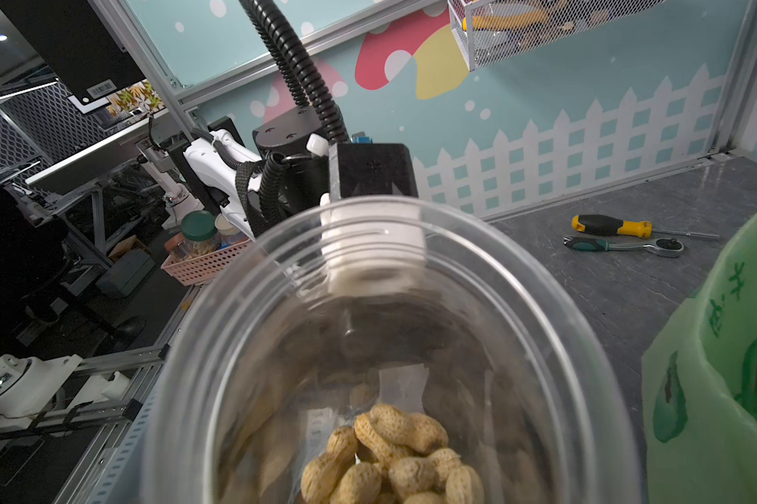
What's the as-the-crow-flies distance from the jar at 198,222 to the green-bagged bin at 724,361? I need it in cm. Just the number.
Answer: 85.2
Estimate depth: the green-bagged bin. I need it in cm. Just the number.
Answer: 16.3
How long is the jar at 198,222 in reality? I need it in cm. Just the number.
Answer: 10.6
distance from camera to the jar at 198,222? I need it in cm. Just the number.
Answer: 73.6
